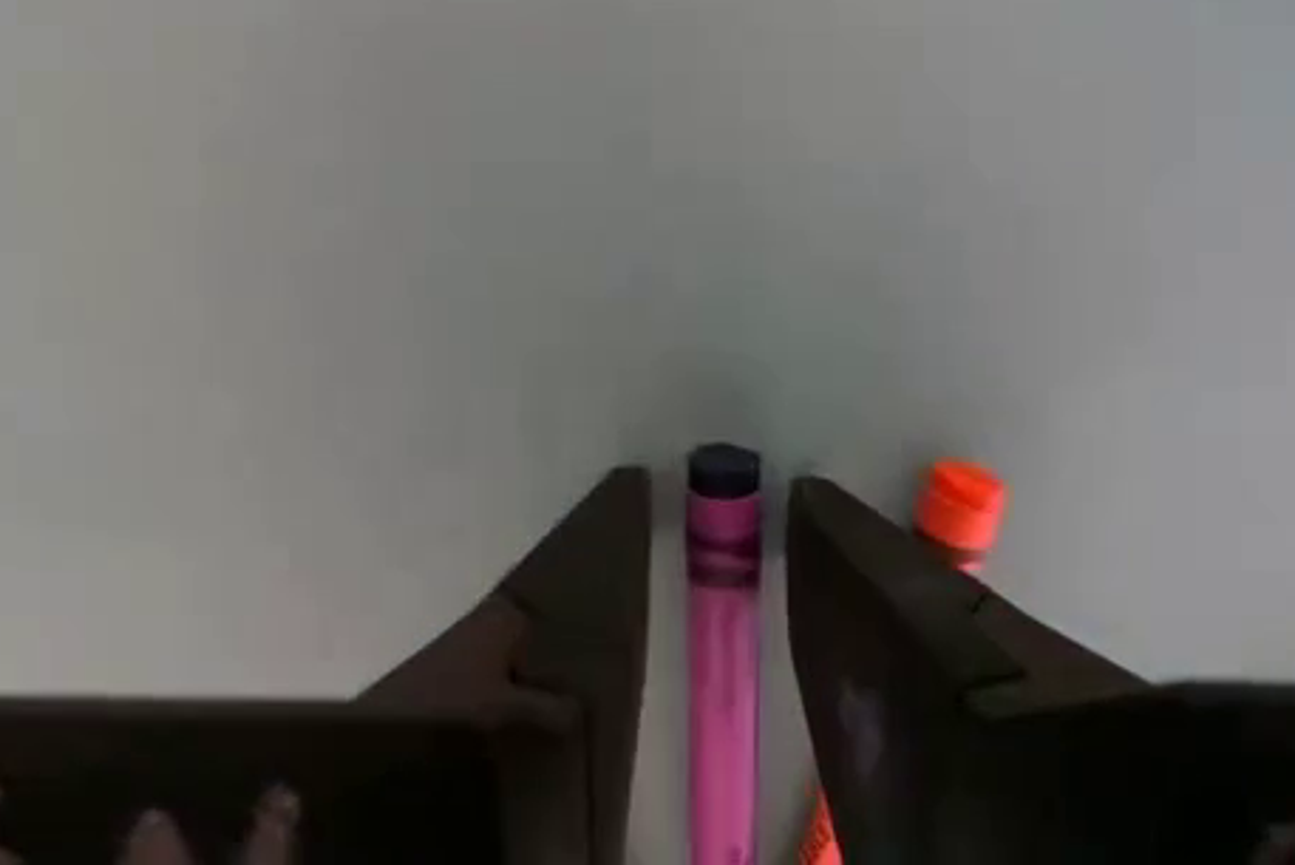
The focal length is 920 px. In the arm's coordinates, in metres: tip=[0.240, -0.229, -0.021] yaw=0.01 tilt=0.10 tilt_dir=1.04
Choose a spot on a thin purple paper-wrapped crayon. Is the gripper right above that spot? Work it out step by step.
Thin purple paper-wrapped crayon: pixel (724, 625)
Where the gripper would land: (707, 509)
Offset right in the image ≈ 0.000 m
Offset up in the image ≈ -0.008 m
Image right, in the arm's axes = (cos(yaw), sin(yaw)) = (cos(0.01), sin(0.01)) = (1.000, 0.010)
Image up, in the arm's axes = (-sin(yaw), cos(yaw)) = (-0.010, 1.000)
Move = offset right · image right + offset up · image up = 0.000 · (1.000, 0.010) + (-0.008) · (-0.010, 1.000) = (0.000, -0.008) m
Goal = tip + move = (0.240, -0.229) + (0.000, -0.008) = (0.240, -0.237) m
Distance to move = √(0.000² + (-0.008)²) = 0.008 m
Lined up (within 0.02 m)? 0.008 < 0.02, so yes
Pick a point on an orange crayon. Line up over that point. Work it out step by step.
Orange crayon: pixel (945, 517)
Where the gripper would land: (707, 509)
Offset right in the image ≈ 0.023 m
Offset up in the image ≈ 0.005 m
Image right, in the arm's axes = (cos(yaw), sin(yaw)) = (cos(0.01), sin(0.01)) = (1.000, 0.010)
Image up, in the arm's axes = (-sin(yaw), cos(yaw)) = (-0.010, 1.000)
Move = offset right · image right + offset up · image up = 0.023 · (1.000, 0.010) + 0.005 · (-0.010, 1.000) = (0.023, 0.005) m
Goal = tip + move = (0.240, -0.229) + (0.023, 0.005) = (0.263, -0.224) m
Distance to move = √(0.023² + 0.005²) = 0.024 m
Already lined up (within 0.02 m)? 0.024 ≥ 0.02, so no
